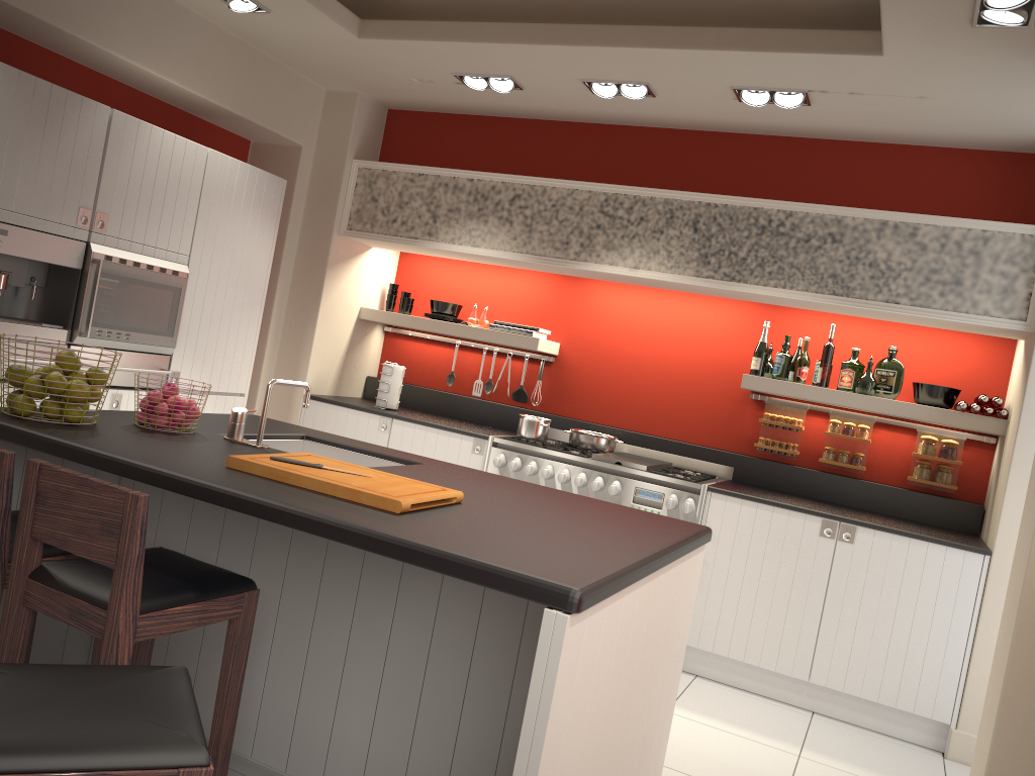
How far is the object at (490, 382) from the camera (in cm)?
617.1
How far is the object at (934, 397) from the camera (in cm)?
496.9
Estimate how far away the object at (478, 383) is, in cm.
624.5
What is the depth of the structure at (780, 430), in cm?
535.0
